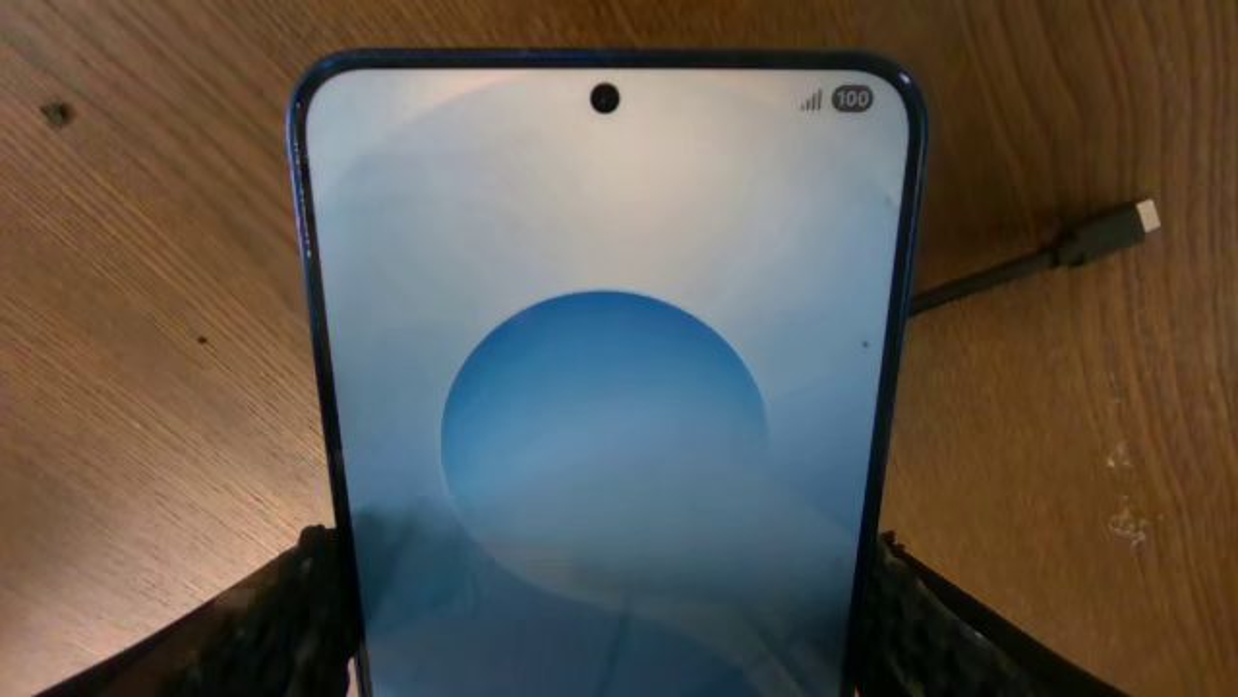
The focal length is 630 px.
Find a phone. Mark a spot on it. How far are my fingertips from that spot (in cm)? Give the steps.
Where the fingertips would meet: at (613, 572), depth ≈ 9.5 cm
Phone: at (608, 225), depth ≈ 7.5 cm
Forward = object depth − fingertip depth = 7.5 − 9.5 = -2.0 cm
Right of the fingertips ≈ 0.0 cm
Down from the fingertips ≈ -4.9 cm
Straight-line distance = √(forward² + right² + down²) = √((-2.0)² + 0.0² + (-4.9)²) = 5.3 cm
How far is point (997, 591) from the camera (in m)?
0.23
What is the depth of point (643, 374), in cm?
8.1
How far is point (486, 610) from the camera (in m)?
0.09
